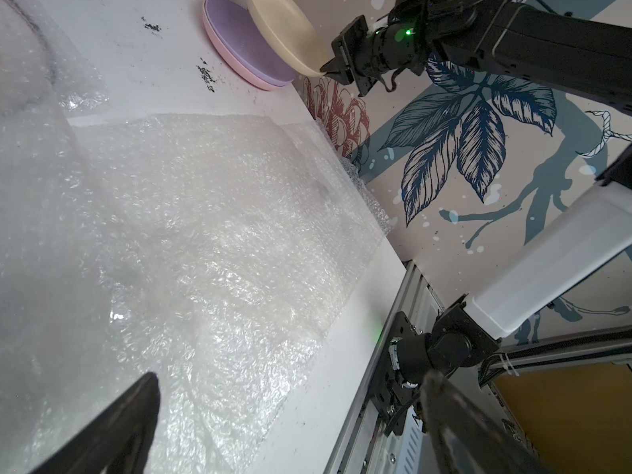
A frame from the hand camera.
**What is the distance between the spot at 95,443 and the pink plate at 261,84, measured point to point? [inches]**
21.1 inches

**What's the range from the camera to the pink plate at 261,84? [inches]**
19.4 inches

**How much distance separates the camera from the spot at 249,190? [inches]**
14.5 inches

